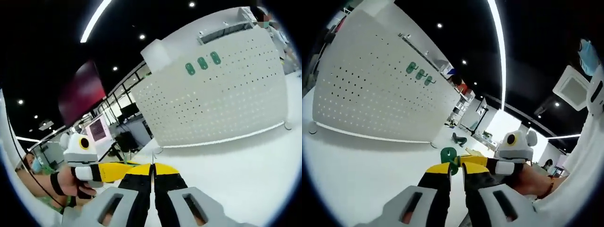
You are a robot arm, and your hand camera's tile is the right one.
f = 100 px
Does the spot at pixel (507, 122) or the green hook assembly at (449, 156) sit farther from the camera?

the spot at pixel (507, 122)

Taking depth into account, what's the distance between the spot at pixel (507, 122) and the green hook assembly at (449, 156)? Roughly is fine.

approx. 5866 millimetres

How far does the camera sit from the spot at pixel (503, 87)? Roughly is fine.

approx. 2944 millimetres

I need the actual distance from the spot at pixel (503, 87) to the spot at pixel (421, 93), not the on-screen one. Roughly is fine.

approx. 3204 millimetres

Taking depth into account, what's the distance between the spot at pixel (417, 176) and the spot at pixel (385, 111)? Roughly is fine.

approx. 263 millimetres

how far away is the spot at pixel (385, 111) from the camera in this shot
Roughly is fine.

approx. 301 millimetres

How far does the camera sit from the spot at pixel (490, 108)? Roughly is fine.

approx. 5724 millimetres

